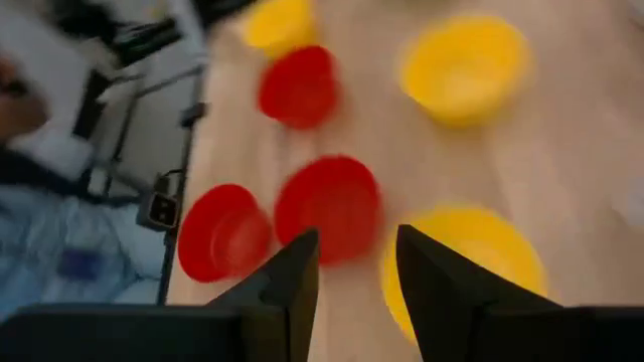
In the wrist camera frame, the gripper points at the yellow mini bowl at <466, 61> by going up.
The arm's lateral step to align the jaws with the yellow mini bowl at <466, 61> is 15 centimeters to the right.
The gripper's remaining advance to be level with the yellow mini bowl at <466, 61> is 30 centimeters.
